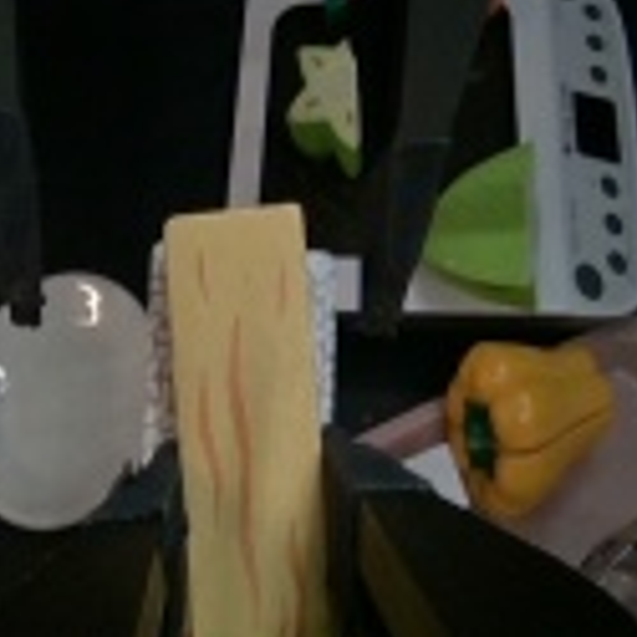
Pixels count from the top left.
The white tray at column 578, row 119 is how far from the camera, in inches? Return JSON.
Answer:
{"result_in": 14.2}
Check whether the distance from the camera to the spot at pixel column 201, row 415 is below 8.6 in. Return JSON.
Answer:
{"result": true}
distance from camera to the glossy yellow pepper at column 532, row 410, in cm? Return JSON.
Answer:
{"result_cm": 29.8}
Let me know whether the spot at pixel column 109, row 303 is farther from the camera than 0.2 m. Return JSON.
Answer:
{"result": true}
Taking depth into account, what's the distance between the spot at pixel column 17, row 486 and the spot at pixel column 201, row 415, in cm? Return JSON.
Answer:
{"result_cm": 24.2}
